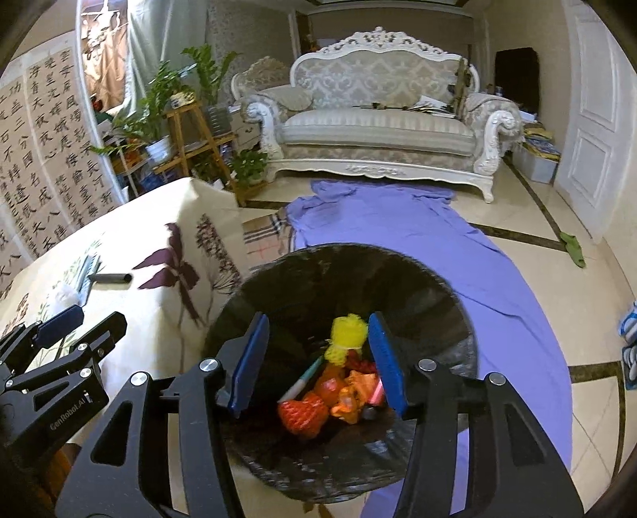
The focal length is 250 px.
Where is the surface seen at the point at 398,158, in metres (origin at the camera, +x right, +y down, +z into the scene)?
(0.493, -0.616, 1.400)

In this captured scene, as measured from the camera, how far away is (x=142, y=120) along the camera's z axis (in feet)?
3.21

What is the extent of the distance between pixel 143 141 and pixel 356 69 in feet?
5.55

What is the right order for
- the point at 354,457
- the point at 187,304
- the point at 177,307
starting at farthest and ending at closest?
the point at 187,304
the point at 177,307
the point at 354,457

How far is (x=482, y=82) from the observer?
262.0 centimetres

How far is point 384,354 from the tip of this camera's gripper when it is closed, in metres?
0.05

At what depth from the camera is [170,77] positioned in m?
0.89

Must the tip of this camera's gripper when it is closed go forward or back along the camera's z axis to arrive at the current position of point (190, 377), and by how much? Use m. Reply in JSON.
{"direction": "back", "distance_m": 0.064}

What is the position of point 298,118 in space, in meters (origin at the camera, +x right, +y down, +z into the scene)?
(-0.140, -0.927, 1.463)

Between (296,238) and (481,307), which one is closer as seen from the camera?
(481,307)

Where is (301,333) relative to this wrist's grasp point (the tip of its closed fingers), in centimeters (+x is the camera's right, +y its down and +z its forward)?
(-2.8, 7.4, 21.5)

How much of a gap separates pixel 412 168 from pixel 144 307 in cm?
155.4

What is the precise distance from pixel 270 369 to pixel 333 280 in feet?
0.47

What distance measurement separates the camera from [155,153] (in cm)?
107.3

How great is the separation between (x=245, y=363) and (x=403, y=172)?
158.0 centimetres

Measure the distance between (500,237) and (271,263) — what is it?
131.8cm

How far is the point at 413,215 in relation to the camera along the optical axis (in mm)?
1274

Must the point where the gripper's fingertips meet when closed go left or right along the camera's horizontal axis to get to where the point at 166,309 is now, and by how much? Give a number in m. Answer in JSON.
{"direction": "left", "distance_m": 0.134}

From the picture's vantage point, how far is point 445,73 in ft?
4.45

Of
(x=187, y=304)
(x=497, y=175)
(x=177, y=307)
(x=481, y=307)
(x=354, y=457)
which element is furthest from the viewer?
(x=497, y=175)

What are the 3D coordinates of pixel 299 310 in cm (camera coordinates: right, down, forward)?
(-2.9, 7.5, 33.7)

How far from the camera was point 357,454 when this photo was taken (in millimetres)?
153

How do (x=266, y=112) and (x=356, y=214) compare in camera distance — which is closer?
(x=356, y=214)

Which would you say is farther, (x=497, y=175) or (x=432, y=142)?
(x=497, y=175)

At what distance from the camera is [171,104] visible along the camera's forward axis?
40.37 inches

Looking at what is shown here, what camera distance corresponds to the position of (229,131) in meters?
1.31

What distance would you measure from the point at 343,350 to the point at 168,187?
41.5 cm
